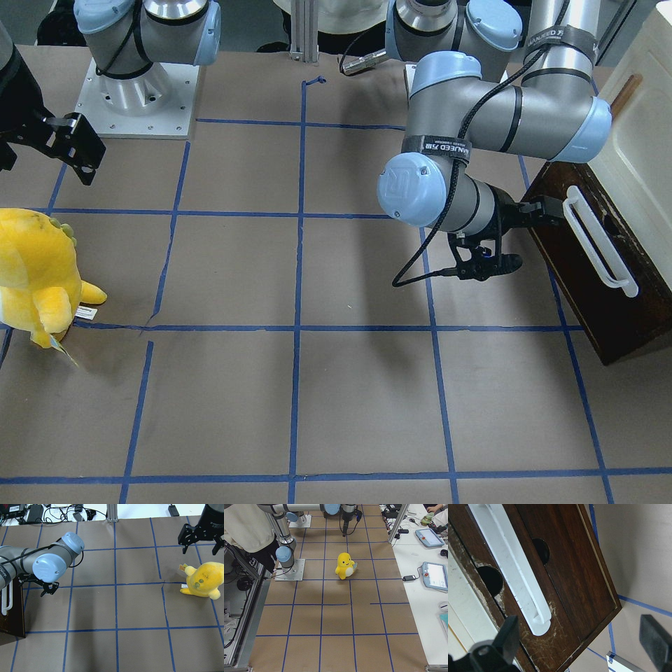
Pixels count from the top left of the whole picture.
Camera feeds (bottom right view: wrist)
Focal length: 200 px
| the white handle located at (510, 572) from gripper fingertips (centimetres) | 11.0 |
